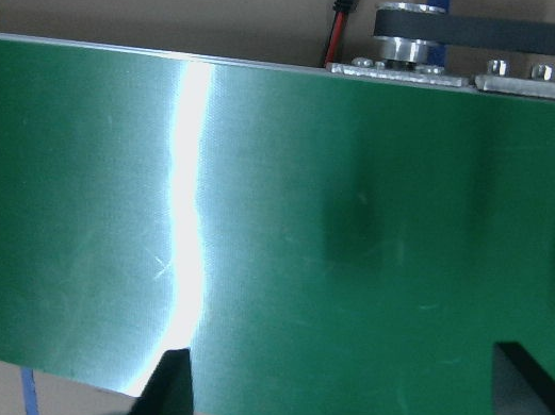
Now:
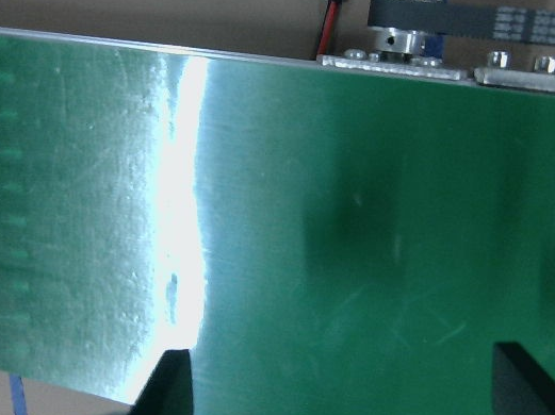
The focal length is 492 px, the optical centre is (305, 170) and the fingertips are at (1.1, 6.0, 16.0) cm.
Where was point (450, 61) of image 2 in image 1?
[451, 69]
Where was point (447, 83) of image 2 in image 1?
[450, 90]
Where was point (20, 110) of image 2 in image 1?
[38, 112]
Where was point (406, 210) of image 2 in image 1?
[410, 209]
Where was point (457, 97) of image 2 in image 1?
[459, 102]
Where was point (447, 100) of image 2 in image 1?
[450, 105]
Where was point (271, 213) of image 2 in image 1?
[278, 211]
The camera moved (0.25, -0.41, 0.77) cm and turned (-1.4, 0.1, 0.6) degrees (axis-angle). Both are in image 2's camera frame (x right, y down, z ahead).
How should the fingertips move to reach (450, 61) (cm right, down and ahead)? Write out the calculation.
Same point in image 1: (451, 69)
Lens distortion: small
Without the rotation = (451, 69) rotated by (1.4, -0.1, -0.6) degrees = (450, 55)
Parallax in y = 55 − 61 = -6 px, too small to triangulate
Depth ≈ 22.3 cm
Right of the camera = (x − centre x) × depth ÷ focal length = (450 − 305) × 22.3 ÷ 492 = 6.6 cm
Down from the camera = (y − centre y) × depth ÷ focal length = (61 − 170) × 22.3 ÷ 492 = -4.9 cm
From the fingertips = (right, down, depth) − fingertips = (6.6, -4.9, 22.3) − (1.1, 6.0, 16.0) = (5.5, -10.9, 6.3) cm
If I closed now, would that point be between the fingertips? no
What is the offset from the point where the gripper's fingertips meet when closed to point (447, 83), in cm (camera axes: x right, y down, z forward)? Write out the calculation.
Same point in image 1: (450, 90)
Lens distortion: small
Without the rotation = (450, 90) rotated by (1.4, -0.1, -0.6) degrees = (449, 76)
Parallax in y = 76 − 83 = -7 px, too small to triangulate
Depth ≈ 15.6 cm
Right of the camera = (x − centre x) × depth ÷ focal length = (447 − 305) × 15.6 ÷ 492 = 4.5 cm
Down from the camera = (y − centre y) × depth ÷ focal length = (83 − 170) × 15.6 ÷ 492 = -2.8 cm
From the fingertips = (right, down, depth) − fingertips = (4.5, -2.8, 15.6) − (1.1, 6.0, 16.0) = (3.4, -8.8, -0.4) cm
If I closed now, would that point be between the fingertips? no
